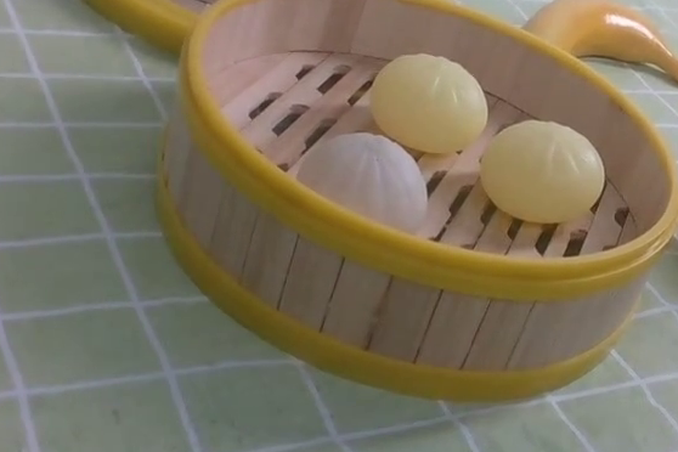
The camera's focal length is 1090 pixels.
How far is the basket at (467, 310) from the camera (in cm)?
41.2
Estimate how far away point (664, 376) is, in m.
0.465
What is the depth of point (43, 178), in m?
0.436
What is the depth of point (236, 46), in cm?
48.1
